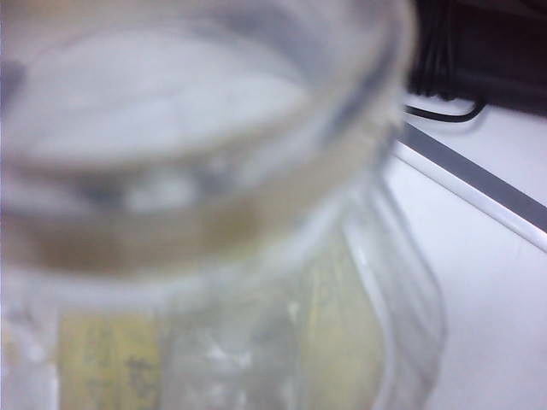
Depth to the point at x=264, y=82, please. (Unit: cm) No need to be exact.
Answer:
26
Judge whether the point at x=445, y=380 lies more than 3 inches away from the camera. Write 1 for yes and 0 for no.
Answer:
1
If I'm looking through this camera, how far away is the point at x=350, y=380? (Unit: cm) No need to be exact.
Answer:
16
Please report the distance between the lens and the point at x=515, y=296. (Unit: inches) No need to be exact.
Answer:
7
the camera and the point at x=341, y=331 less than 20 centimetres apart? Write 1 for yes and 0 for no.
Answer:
1
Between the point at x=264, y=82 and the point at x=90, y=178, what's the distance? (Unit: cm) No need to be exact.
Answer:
12
